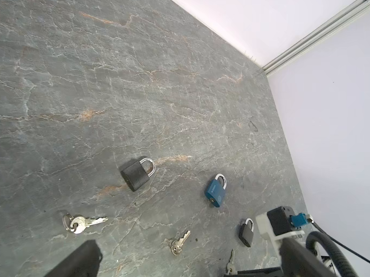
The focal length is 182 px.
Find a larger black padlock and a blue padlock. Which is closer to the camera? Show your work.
Larger black padlock: pixel (138, 173), depth ~ 25.8 cm
Blue padlock: pixel (216, 190), depth ~ 34.3 cm
Comparison: 25.8 < 34.3
Closer to the camera: larger black padlock
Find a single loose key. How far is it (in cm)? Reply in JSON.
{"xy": [179, 242], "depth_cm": 27.7}
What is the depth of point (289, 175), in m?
0.612
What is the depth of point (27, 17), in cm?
23.8
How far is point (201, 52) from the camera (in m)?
0.496
